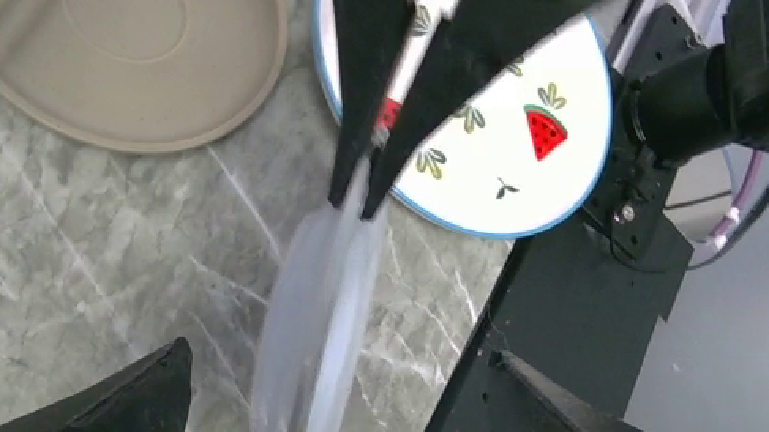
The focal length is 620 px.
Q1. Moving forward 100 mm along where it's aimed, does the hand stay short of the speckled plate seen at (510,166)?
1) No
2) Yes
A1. 2)

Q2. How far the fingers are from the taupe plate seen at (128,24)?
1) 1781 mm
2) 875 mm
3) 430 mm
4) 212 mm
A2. 4)

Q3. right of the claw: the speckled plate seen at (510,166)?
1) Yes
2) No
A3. 1)

